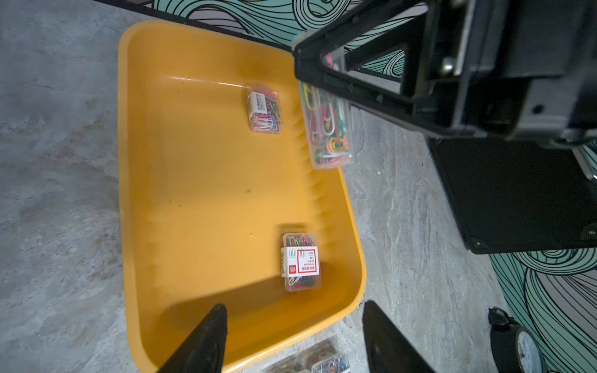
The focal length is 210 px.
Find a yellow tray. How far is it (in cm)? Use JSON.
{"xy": [220, 187], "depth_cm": 28.6}
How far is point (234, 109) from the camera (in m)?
0.33
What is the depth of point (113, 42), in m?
0.28
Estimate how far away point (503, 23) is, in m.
0.07
